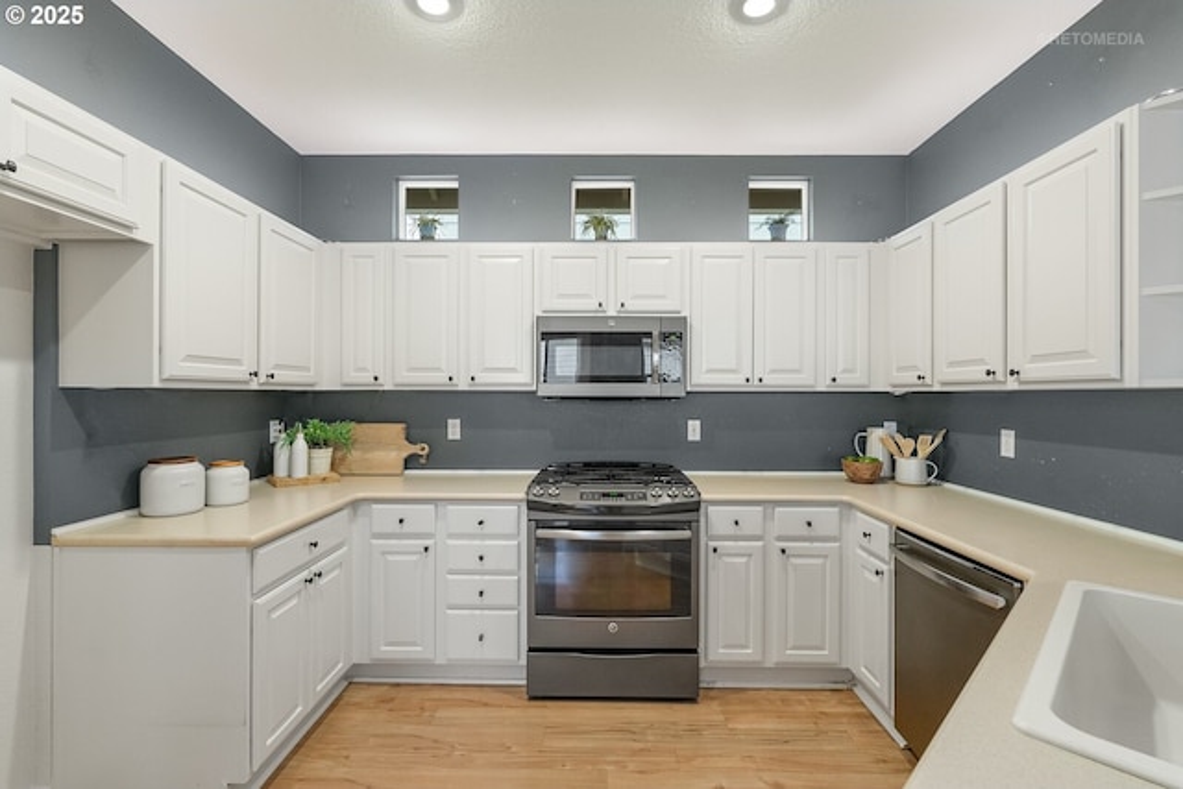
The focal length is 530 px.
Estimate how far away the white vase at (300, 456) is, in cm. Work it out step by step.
Endpoints: (301, 430), (300, 478)
Physical size ≈ 26.2 cm
Size in pixels = √((301 − 300)² + (478 − 430)²) = 48 px
Depth = focal length × physical size / size in pixels = 530 × 26.2 / 48 = 289.3 cm
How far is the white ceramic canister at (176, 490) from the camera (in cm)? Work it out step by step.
Endpoints: (139, 487), (205, 487)
Physical size ≈ 26.6 cm
Size in pixels = 205 − 139 = 66 px
Depth = focal length × physical size / size in pixels = 530 × 26.6 / 66 = 213.6 cm
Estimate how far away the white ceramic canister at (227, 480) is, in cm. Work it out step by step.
Endpoints: (227, 460), (227, 506)
Physical size ≈ 20.5 cm
Size in pixels = 506 − 460 = 46 px
Depth = focal length × physical size / size in pixels = 530 × 20.5 / 46 = 236.2 cm
